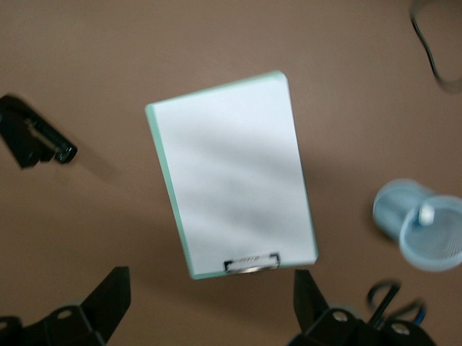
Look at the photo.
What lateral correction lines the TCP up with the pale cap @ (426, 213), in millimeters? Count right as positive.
+238
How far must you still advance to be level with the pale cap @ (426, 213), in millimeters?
157
